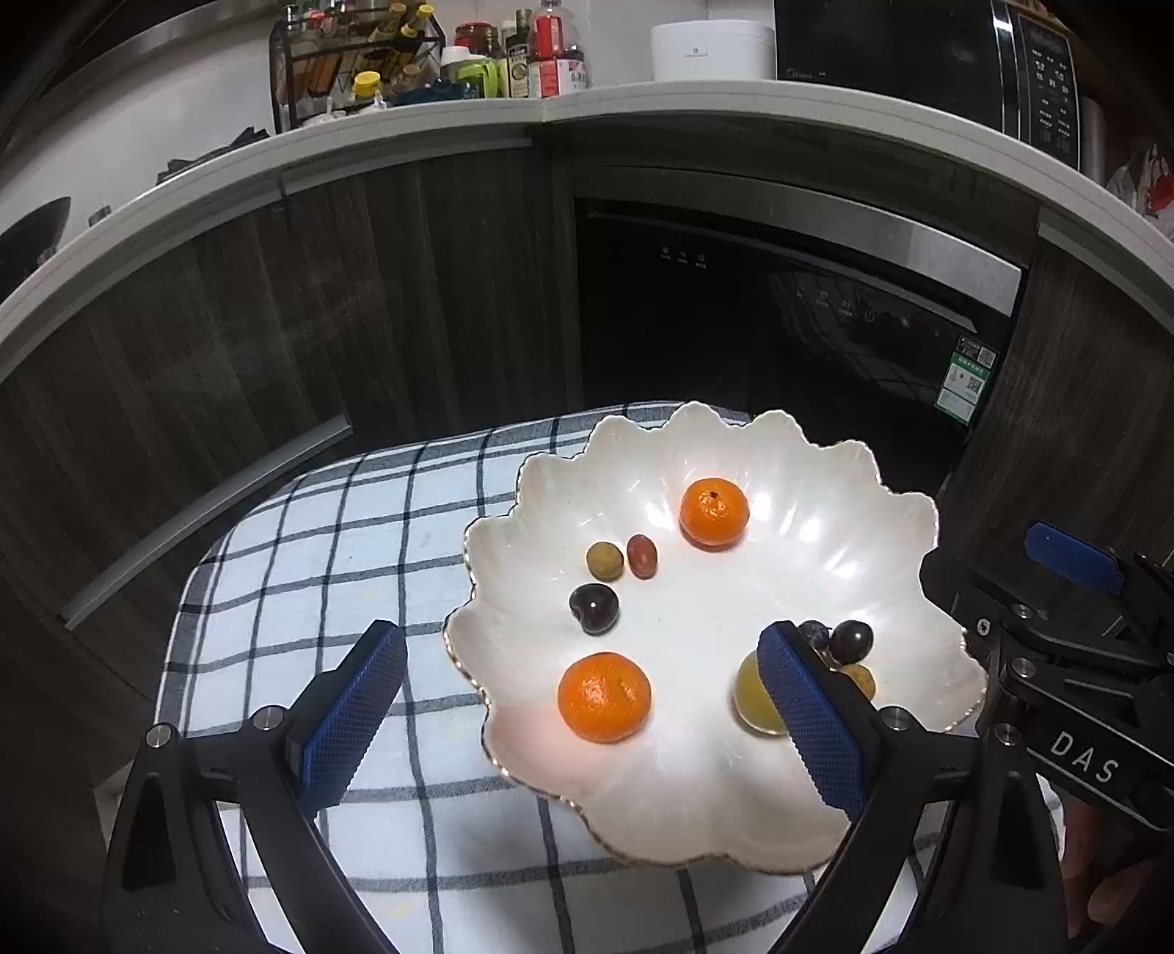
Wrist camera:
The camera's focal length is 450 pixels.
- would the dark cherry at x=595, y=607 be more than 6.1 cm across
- No
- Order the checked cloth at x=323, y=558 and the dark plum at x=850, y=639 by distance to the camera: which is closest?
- The dark plum, it seems.
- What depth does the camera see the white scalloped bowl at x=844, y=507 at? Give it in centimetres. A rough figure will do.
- Estimated at 27 cm.
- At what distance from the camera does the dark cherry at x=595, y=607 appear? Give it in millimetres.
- Maybe 245 mm.
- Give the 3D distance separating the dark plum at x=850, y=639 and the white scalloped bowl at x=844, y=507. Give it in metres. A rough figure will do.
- That's roughly 0.10 m.
